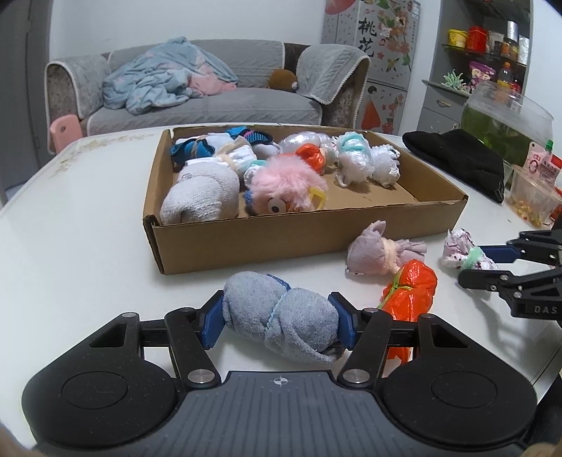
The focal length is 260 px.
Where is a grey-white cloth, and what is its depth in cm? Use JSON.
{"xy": [295, 322], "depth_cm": 11.8}
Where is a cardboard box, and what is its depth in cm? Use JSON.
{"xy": [424, 205], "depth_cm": 21.7}
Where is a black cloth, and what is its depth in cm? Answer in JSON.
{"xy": [455, 151], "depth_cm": 44.3}
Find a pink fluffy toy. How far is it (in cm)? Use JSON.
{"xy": [285, 184], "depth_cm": 19.7}
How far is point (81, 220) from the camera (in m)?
0.227
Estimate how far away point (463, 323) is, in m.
0.168
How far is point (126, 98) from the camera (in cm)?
100.7
